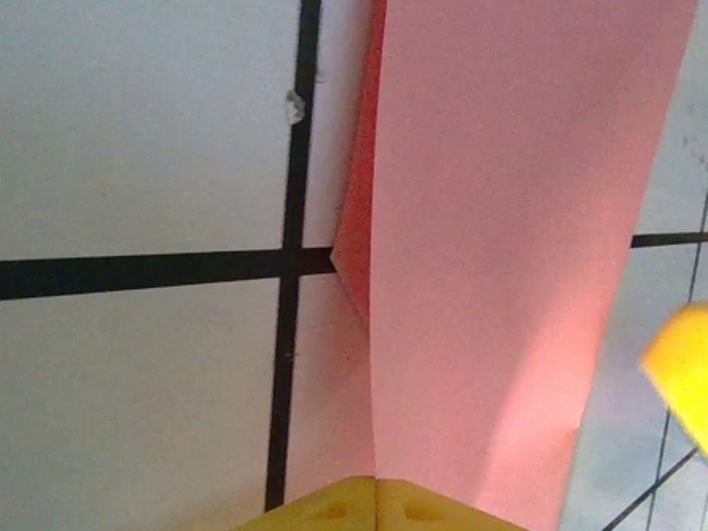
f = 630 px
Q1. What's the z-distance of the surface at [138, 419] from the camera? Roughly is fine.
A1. It's about 0.08 metres away.

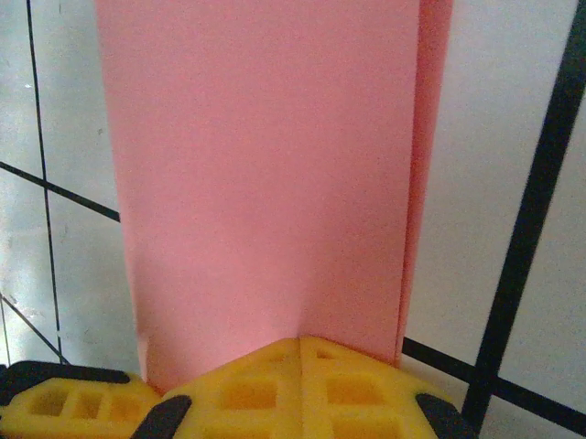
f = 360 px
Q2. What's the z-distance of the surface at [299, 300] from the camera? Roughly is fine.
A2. It's about 0.09 metres away.

